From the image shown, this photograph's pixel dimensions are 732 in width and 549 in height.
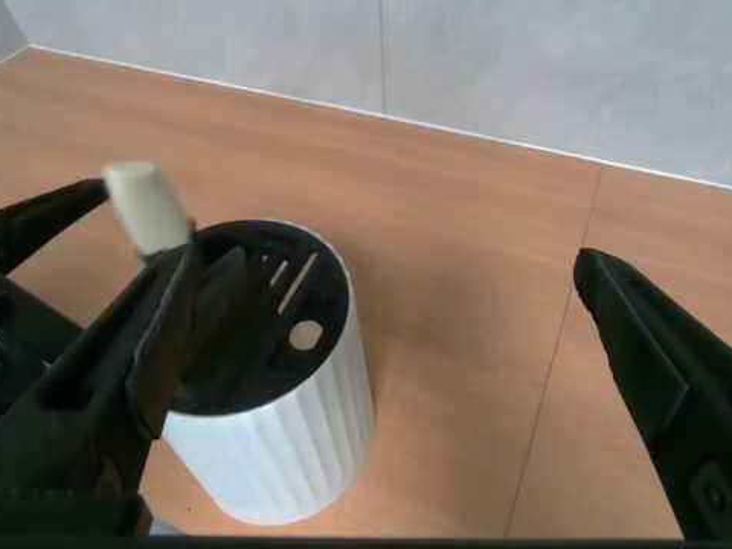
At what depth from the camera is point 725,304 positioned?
0.522 m

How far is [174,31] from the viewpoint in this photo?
2.572 ft

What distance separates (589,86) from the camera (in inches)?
22.17

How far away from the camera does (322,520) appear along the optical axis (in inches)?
15.77

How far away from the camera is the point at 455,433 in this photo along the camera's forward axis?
44.5 centimetres

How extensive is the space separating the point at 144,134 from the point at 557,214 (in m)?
0.639

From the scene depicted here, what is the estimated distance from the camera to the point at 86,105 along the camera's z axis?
0.855m

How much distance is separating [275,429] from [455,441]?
0.207m

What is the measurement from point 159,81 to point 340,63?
1.246ft

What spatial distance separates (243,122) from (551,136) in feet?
1.499

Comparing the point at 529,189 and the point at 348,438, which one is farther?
the point at 529,189

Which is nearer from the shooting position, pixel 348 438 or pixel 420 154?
pixel 348 438

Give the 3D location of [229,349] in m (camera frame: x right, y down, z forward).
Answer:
(-0.082, 0.045, 0.295)

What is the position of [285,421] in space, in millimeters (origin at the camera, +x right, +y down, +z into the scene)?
(-47, 87, 293)

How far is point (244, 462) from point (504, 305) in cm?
33.3

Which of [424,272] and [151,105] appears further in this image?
[151,105]

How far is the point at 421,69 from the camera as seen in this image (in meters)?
0.641

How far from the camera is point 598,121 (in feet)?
1.921

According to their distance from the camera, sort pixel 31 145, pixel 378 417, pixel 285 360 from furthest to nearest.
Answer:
pixel 31 145 → pixel 378 417 → pixel 285 360

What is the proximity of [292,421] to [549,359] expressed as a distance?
11.74 inches

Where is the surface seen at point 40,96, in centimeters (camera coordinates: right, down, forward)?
(-59.0, -32.2, 87.7)

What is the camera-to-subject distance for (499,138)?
66.6 centimetres

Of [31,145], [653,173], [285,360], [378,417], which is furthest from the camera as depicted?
[31,145]
